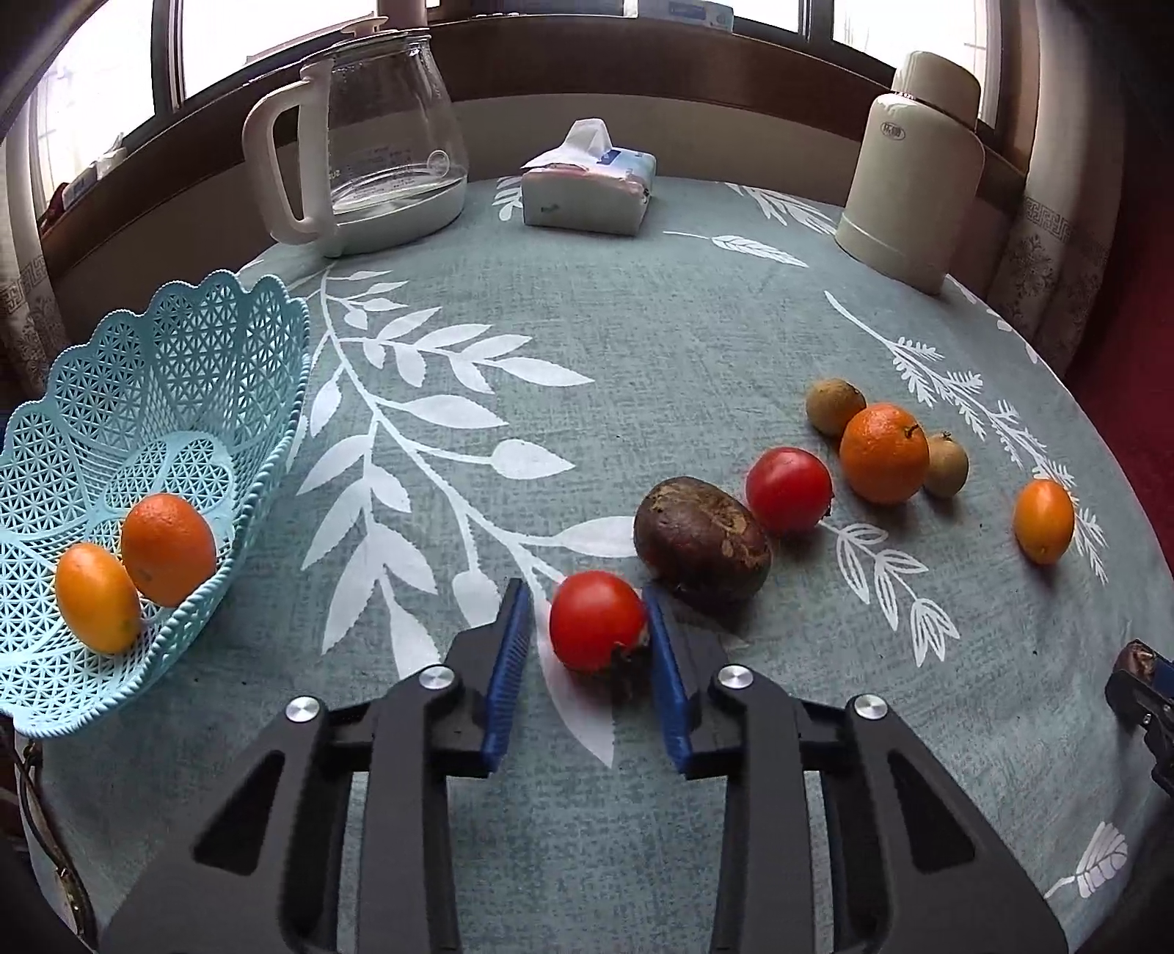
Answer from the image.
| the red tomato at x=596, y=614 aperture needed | 26 mm |
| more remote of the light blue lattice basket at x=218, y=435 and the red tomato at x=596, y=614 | The light blue lattice basket |
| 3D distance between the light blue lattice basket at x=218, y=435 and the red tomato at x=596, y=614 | 192 mm |
